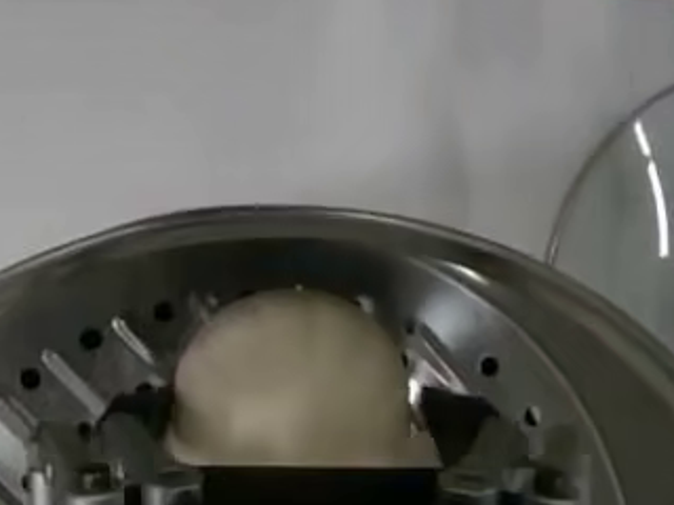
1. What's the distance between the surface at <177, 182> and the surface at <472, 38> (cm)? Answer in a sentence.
In the real scene, the surface at <177, 182> and the surface at <472, 38> are separated by 18.8 centimetres, point to point.
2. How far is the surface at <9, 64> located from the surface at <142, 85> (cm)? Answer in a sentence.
The surface at <142, 85> lies at a distance from the surface at <9, 64> of about 6.9 centimetres.
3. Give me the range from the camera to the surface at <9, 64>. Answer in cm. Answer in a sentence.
The surface at <9, 64> sits 34.1 centimetres from the camera.
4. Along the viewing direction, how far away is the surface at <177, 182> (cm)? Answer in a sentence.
The distance from the camera to the surface at <177, 182> comes out to 36.5 centimetres.
